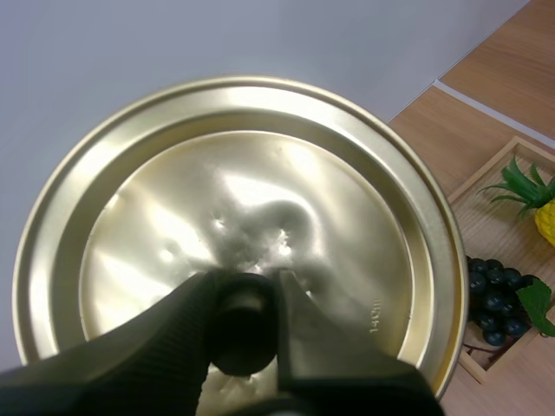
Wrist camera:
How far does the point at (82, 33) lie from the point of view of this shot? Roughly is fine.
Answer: 20 centimeters.
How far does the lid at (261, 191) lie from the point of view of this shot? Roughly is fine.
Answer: 16 centimeters.
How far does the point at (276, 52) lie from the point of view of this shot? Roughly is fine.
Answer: 30 centimeters.
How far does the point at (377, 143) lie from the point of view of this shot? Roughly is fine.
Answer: 16 centimeters.
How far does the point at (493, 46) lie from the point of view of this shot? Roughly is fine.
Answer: 54 centimeters.
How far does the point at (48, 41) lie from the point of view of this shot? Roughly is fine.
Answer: 19 centimeters.
